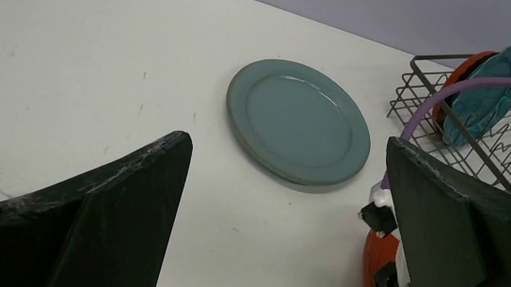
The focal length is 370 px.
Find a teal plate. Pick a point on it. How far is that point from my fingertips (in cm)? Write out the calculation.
Where the fingertips would meet: pixel (285, 143), depth: about 14.9 cm
Teal plate: pixel (295, 121), depth: about 52.3 cm
Ahead = object depth - fingertip depth = 52.3 - 14.9 = 37.4 cm
Right of the fingertips: about -0.1 cm
Down from the fingertips: about 1.1 cm
Distance = sqrt(ahead^2 + right^2 + down^2) = sqrt(37.4^2 + (-0.1)^2 + 1.1^2) = 37.4 cm
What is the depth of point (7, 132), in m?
0.358
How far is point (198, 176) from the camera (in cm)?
41.3
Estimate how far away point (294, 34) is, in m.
0.684
